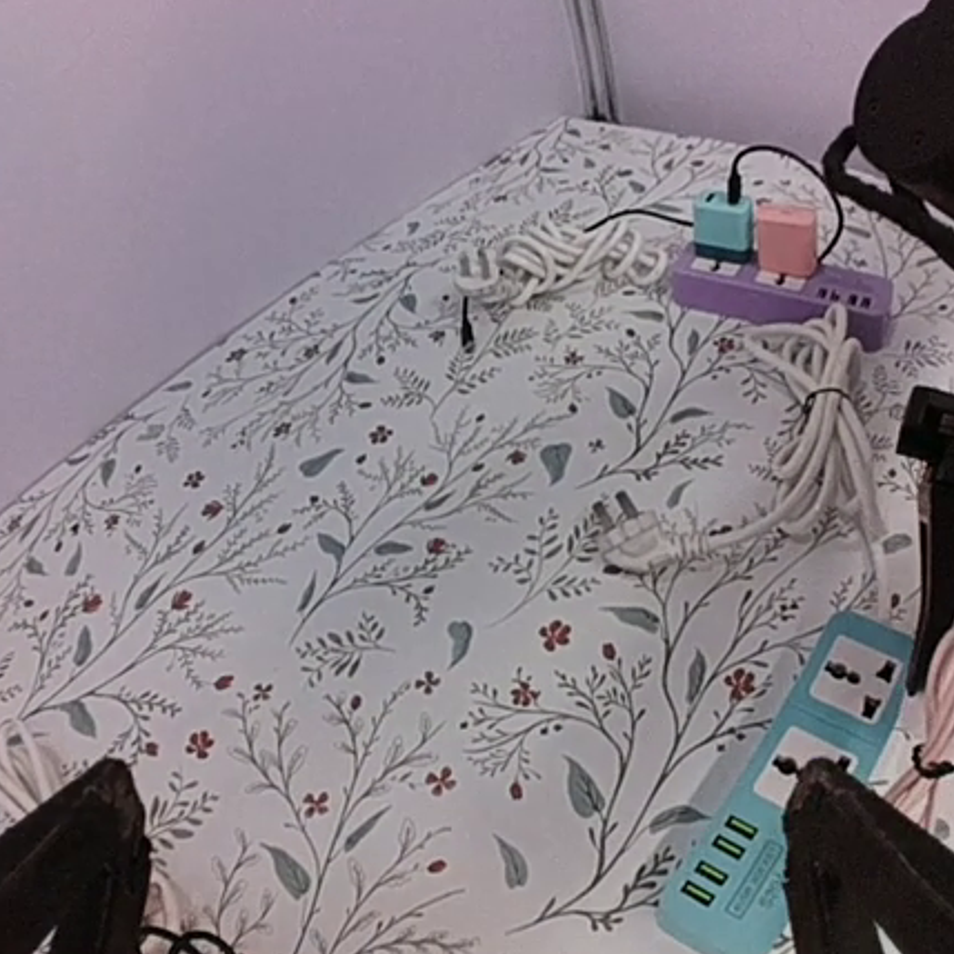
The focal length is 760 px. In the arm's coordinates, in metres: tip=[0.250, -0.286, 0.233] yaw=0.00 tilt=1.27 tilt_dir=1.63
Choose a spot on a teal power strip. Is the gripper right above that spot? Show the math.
Teal power strip: pixel (723, 901)
Where the gripper would land: below the picture
Error right in the picture: about 0.055 m
Error up in the picture: about 0.020 m
Picture right, in the arm's axes = (cos(yaw), sin(yaw)) = (cos(0.00), sin(0.00)) = (1.000, 0.000)
Picture up, in the arm's axes = (-sin(yaw), cos(yaw)) = (0.000, 1.000)
Move = error right * picture right + error up * picture up = 0.055 * (1.000, 0.000) + 0.020 * (0.000, 1.000) = (0.055, 0.020) m
Goal = tip + move = (0.250, -0.286) + (0.055, 0.020) = (0.305, -0.266) m
Distance to move = sqrt(0.055^2 + 0.020^2) = 0.059 m
Lined up (within 0.02 m)? 0.059 >= 0.02, so no
